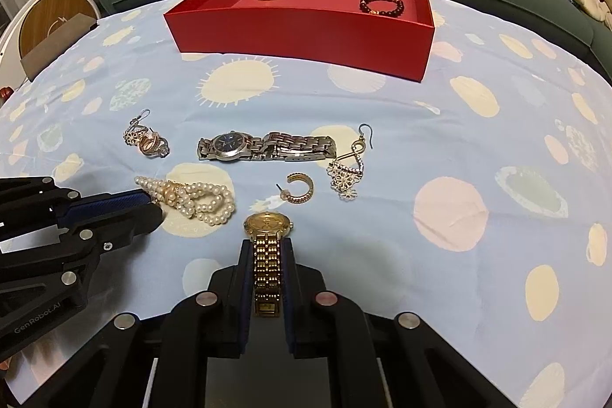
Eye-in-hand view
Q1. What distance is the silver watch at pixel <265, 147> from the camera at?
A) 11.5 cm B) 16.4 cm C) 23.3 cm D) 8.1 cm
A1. B

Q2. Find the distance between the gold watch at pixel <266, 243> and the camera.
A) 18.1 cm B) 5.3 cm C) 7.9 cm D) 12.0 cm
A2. D

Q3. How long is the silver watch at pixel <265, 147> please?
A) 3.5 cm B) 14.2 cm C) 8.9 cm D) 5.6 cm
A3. C

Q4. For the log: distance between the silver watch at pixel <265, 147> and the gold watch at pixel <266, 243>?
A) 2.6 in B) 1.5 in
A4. A

